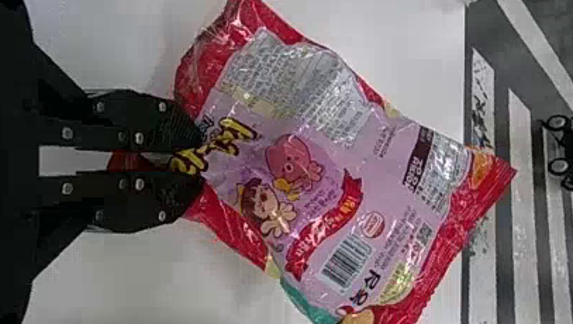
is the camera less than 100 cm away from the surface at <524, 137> no
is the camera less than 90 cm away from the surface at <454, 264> yes
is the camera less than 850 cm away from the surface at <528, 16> yes
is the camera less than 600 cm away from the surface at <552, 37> yes
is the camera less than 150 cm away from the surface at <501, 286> no
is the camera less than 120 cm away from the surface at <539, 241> no
